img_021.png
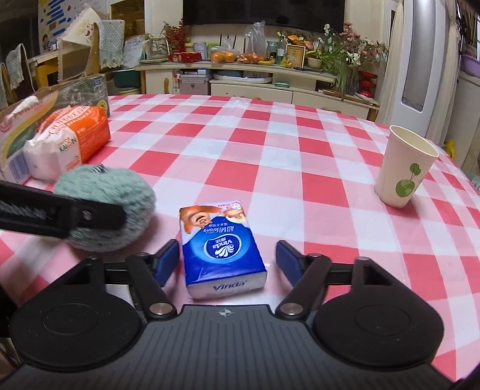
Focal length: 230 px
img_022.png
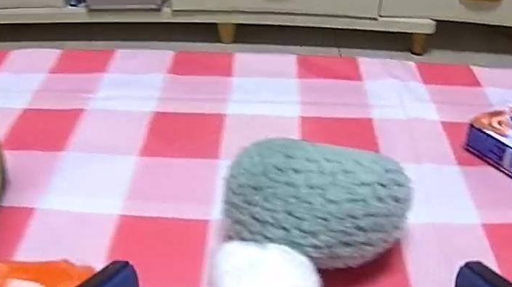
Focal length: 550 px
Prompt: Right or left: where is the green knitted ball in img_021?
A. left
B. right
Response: A.

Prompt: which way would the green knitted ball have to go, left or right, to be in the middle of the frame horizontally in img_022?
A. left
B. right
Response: A.

